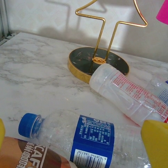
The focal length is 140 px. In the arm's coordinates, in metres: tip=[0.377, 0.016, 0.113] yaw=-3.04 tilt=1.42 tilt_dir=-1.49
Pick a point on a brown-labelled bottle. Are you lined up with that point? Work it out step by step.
Brown-labelled bottle: at (29, 157)
Where the gripper would land, going straight down: (63, 160)
Gap right in the image: about -0.032 m
Gap up in the image: about -0.004 m
Image right, in the arm's axes = (cos(yaw), sin(yaw)) = (cos(-3.04), sin(-3.04)) = (-0.995, -0.101)
Image up, in the arm's axes = (-sin(yaw), cos(yaw)) = (0.101, -0.995)
Move = gap right * image right + gap up * image up = -0.032 * (-0.995, -0.101) + (-0.004) * (0.101, -0.995) = (0.031, 0.007) m
Target = tip + move = (0.377, 0.016) + (0.031, 0.007) = (0.408, 0.023) m
Length of the move = sqrt(0.031^2 + 0.007^2) = 0.032 m
Lined up (within 0.02 m)? 0.032 >= 0.02, so no
